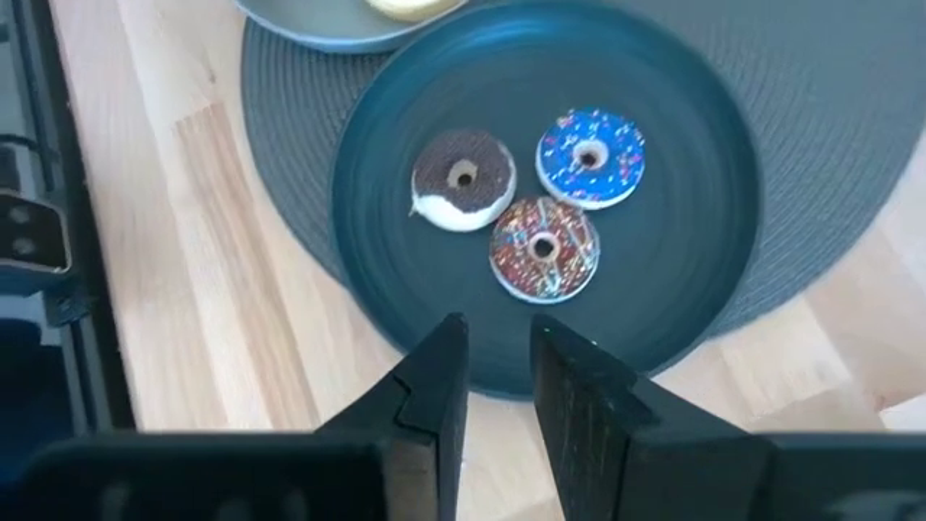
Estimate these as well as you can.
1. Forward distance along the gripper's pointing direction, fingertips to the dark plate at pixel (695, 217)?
About 11.3 centimeters, forward only.
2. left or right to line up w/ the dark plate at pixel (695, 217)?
My answer: right.
